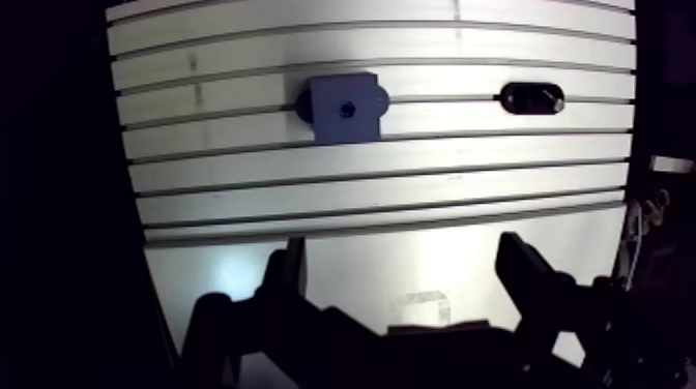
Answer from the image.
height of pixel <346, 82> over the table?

Around 7.1 cm

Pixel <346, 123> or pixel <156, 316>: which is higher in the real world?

Pixel <346, 123>

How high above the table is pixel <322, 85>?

Around 7.1 cm

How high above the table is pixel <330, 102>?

Around 7.1 cm

